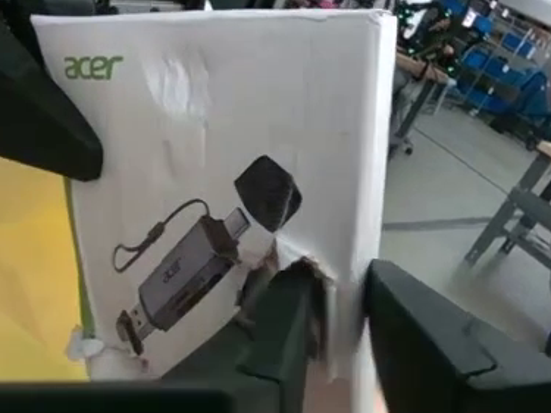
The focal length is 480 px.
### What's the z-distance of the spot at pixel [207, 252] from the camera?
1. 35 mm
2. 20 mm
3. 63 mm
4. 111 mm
4

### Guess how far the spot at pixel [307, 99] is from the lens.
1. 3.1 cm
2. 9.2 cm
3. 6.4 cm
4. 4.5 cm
2

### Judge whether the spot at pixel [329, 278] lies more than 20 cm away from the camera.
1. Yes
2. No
2

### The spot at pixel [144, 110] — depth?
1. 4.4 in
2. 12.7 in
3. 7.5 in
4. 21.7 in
1

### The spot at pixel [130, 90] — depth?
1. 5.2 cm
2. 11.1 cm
2

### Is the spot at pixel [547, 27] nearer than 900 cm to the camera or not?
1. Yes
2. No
1

